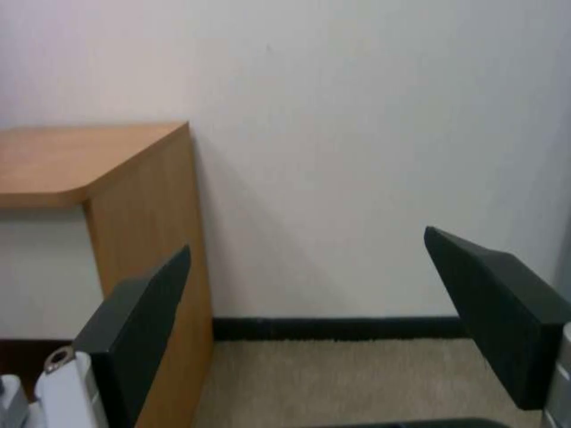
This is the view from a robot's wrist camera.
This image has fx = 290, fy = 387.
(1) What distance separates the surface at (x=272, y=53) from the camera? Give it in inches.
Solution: It's about 22.5 inches away.
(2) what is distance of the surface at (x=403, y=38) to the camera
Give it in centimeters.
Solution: Close to 55.1 centimeters.
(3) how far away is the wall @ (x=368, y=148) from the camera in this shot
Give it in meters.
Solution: 0.616 meters, roughly.
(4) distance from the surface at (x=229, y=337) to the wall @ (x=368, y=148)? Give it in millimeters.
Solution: Looks like 507 millimeters.
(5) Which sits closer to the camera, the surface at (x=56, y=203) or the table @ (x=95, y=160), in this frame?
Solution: The surface at (x=56, y=203) is the nearer one.
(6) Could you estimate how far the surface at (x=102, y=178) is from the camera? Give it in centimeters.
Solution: Depth: 34.2 centimeters.
